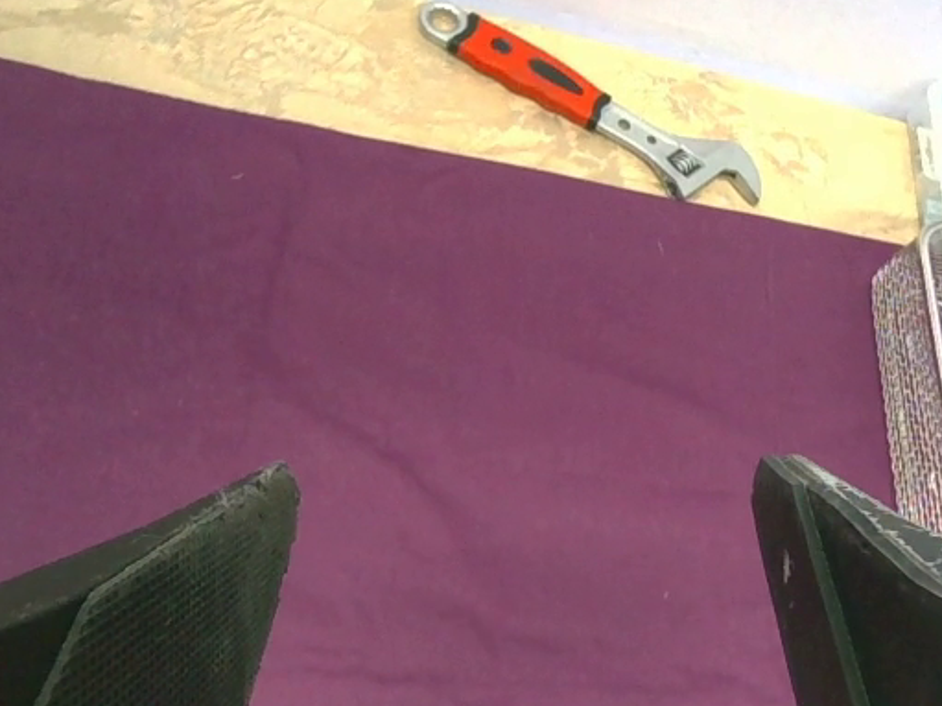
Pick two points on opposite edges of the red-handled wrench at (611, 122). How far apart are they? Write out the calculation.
True size ≈ 25.1 cm
Edge pixels: (421, 28), (759, 196)
Size in the image = √((759 - 421)² + (196 - 28)²) = 377 px
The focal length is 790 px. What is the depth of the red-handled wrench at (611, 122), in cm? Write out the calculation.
Distance from the camera = focal length × true size / size in the image = 790 × 25.1 / 377 = 52.6 cm
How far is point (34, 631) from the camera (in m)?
0.073
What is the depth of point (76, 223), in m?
0.410
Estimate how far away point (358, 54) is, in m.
0.498
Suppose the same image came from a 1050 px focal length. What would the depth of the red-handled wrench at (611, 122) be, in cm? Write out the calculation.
Distance from the camera = focal length × true size / size in the image = 1050 × 25.1 / 377 = 69.9 cm
